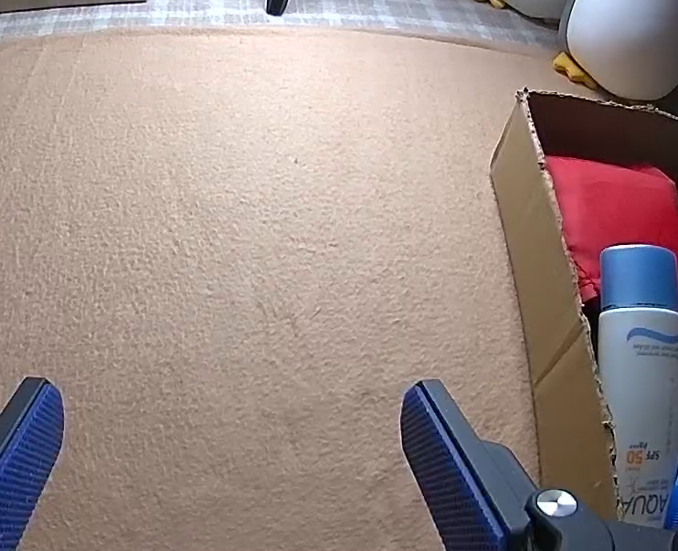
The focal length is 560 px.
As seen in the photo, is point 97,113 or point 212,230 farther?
point 97,113

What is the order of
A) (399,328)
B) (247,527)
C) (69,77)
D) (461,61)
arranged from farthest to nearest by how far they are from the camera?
(461,61) > (69,77) > (399,328) > (247,527)

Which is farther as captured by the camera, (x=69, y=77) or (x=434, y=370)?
(x=69, y=77)

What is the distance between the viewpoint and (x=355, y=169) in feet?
1.12

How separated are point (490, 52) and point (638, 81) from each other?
0.13 m

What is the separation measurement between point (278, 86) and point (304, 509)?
27.7 cm

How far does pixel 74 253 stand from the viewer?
0.28 m

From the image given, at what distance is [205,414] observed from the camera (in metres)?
0.24

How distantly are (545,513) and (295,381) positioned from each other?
19.1cm

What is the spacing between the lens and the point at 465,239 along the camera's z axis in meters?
0.32

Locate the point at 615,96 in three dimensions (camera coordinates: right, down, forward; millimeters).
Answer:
(249, -148, 437)

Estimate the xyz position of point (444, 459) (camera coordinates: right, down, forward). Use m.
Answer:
(0.020, 0.033, 0.097)

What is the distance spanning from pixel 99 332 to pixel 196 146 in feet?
0.45

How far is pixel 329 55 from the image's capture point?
1.330 feet

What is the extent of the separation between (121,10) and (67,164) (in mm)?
193

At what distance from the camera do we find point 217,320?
10.72 inches

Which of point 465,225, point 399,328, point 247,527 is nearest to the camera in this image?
point 247,527

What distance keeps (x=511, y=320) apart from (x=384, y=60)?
22.6 cm

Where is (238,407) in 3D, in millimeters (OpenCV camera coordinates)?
(-44, 60, 250)

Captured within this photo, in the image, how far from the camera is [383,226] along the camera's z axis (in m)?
0.32

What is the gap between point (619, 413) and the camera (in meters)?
0.21

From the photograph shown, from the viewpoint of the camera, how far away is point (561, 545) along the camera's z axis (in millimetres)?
71
